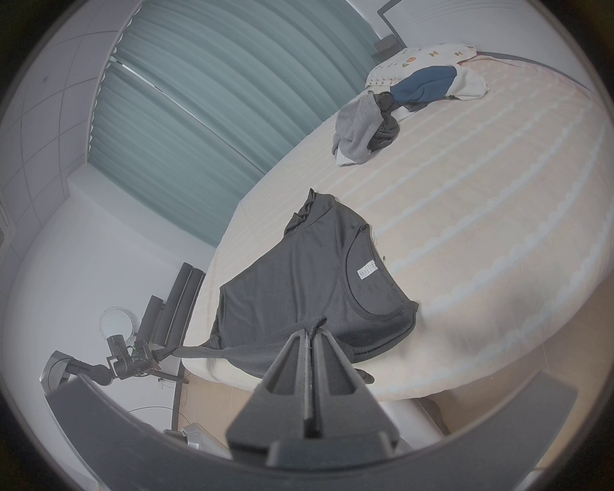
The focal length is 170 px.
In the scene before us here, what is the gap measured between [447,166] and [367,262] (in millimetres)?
233

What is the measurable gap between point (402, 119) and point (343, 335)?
23.96 inches

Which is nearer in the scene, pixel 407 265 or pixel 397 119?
pixel 407 265

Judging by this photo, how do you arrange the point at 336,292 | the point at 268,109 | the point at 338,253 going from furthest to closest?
the point at 268,109, the point at 338,253, the point at 336,292

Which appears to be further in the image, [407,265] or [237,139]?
[237,139]

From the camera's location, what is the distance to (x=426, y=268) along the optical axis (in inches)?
7.44

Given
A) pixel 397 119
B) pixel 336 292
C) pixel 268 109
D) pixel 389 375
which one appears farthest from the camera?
pixel 268 109

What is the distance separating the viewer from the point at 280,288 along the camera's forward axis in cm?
38.0

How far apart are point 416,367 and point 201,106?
2114 millimetres

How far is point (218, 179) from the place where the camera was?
1.722 m

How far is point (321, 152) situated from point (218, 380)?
0.958 metres

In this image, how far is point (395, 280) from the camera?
21.4 cm

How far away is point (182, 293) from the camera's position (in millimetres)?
1871

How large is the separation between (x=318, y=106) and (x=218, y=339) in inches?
68.88

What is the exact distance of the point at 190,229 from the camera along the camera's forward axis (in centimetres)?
227.5

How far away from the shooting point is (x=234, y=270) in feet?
2.256

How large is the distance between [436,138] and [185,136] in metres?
2.121

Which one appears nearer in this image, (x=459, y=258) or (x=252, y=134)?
(x=459, y=258)

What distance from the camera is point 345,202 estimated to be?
38.0 centimetres

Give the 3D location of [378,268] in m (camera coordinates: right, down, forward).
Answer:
(0.109, 0.035, 0.239)

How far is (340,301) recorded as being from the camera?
25.1 centimetres

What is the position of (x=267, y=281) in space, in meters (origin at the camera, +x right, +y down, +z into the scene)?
(-0.105, 0.096, 0.433)

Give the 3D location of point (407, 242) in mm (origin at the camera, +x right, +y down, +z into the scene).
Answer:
(152, -6, 228)
